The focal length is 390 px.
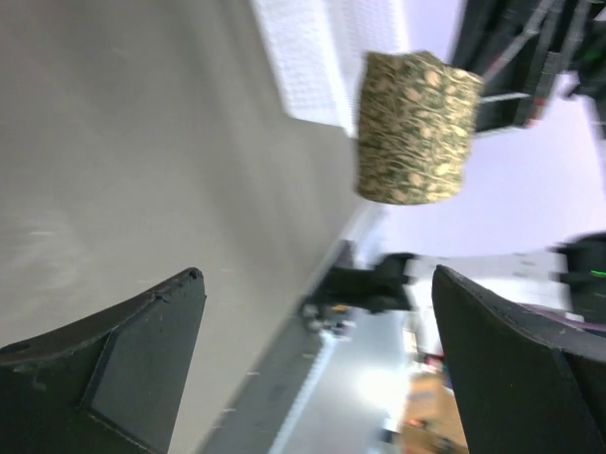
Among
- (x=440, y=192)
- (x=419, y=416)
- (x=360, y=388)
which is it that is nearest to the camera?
(x=440, y=192)

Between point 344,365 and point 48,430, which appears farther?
point 344,365

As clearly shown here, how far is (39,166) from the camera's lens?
0.28 m

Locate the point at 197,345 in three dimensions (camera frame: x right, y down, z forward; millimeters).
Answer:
(-110, 124, 408)

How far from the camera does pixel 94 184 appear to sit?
31.2 centimetres

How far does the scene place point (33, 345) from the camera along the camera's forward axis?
0.08 metres

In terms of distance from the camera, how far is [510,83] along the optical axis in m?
0.25

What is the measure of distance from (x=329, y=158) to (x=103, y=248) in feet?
1.45

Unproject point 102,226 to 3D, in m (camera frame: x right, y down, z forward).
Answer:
(-0.162, -0.001, 0.318)

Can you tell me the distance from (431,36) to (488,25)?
1.674 ft

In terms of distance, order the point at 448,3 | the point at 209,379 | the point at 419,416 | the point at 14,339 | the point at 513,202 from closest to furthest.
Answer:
the point at 14,339 < the point at 209,379 < the point at 448,3 < the point at 513,202 < the point at 419,416

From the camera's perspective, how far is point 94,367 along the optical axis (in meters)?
0.08

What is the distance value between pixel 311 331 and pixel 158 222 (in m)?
0.34

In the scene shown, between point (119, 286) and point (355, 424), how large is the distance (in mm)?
617

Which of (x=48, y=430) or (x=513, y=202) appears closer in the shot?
(x=48, y=430)

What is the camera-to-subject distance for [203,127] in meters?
0.42

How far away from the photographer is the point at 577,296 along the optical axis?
0.43m

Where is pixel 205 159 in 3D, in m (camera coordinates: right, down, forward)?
(-0.104, -0.073, 0.419)

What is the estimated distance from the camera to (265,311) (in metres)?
0.51

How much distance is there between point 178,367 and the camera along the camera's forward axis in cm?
12.3

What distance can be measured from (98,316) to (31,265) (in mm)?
222

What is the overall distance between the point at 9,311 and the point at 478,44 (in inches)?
13.74

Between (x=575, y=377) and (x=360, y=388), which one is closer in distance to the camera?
(x=575, y=377)
